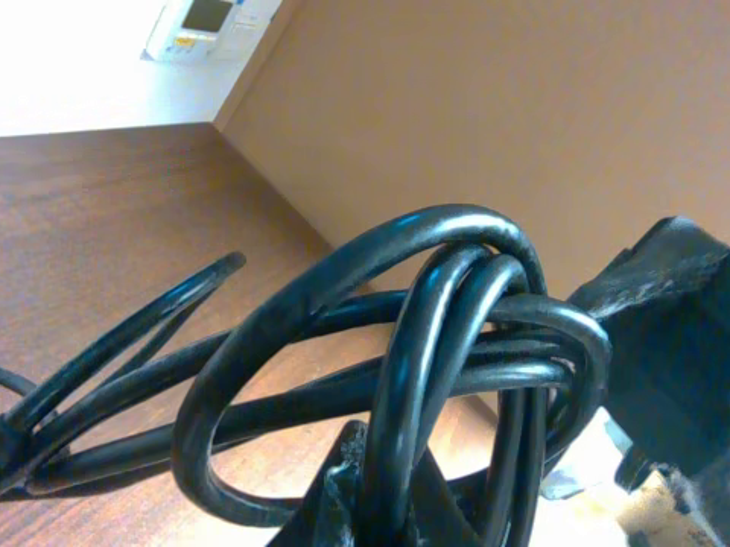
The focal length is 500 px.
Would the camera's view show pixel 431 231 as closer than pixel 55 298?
Yes

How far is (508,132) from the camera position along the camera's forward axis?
2.460 feet

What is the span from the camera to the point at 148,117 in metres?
0.810

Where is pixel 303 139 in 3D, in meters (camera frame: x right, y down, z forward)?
(-0.110, -0.244, 0.905)

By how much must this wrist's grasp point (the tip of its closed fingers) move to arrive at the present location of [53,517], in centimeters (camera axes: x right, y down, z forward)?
(-25.5, 16.4, 31.4)

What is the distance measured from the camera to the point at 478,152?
77.9 centimetres

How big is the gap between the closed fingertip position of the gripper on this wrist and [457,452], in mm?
732

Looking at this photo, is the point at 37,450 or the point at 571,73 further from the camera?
the point at 571,73

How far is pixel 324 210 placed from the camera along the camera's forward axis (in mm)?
929

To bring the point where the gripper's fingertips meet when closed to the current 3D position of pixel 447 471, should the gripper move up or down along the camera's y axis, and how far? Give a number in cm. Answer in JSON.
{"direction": "down", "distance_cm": 26.2}

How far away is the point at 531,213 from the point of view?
772 mm

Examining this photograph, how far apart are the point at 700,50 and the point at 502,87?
25.8 cm

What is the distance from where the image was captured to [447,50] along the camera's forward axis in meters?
0.753

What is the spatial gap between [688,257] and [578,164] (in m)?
0.634

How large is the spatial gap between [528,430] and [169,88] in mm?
827

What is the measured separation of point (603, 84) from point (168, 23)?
60.3 centimetres

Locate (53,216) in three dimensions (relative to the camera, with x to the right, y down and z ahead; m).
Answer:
(-0.369, -0.068, 0.603)

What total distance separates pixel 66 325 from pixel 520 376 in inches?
21.26

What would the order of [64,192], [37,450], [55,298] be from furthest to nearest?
[64,192], [55,298], [37,450]

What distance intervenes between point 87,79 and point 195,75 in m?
0.188

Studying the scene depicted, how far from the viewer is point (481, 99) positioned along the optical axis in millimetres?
753

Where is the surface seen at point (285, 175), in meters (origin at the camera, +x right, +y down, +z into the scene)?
(-0.149, -0.185, 0.942)

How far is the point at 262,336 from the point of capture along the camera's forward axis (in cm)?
8.6

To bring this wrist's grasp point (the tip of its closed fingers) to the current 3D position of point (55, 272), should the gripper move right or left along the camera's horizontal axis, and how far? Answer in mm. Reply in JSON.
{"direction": "left", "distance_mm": 342}

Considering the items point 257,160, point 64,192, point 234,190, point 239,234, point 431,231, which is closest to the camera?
point 431,231

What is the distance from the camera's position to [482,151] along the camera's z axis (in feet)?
2.544

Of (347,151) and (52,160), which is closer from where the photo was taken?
(52,160)
